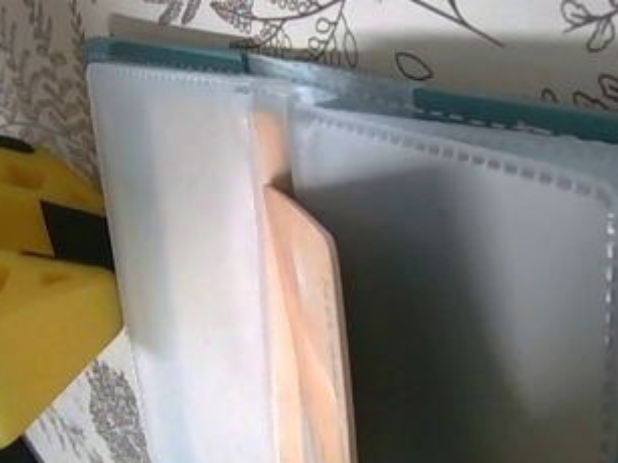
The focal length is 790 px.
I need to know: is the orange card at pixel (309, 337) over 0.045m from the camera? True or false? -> True.
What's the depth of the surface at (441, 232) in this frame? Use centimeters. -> Around 9cm.
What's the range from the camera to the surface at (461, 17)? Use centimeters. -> Depth: 9cm.
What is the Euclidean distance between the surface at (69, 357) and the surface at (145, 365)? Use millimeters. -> Looks like 17mm.
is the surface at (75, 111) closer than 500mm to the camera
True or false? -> True.
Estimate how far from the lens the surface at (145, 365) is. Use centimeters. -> Somewhere near 18cm.
